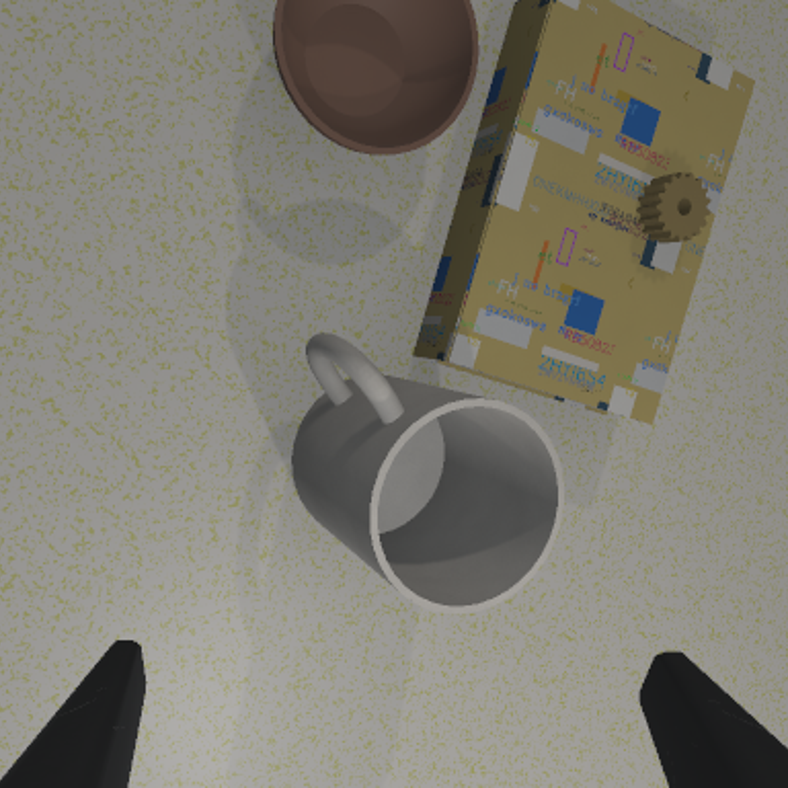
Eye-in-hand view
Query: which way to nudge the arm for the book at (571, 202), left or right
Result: Right.
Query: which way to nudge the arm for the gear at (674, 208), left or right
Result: Right.
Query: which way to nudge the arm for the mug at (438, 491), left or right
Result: Right.
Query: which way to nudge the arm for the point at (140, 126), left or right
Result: Left.
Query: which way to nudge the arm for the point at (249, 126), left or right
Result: Left.
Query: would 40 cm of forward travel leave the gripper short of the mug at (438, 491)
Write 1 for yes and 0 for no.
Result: 0
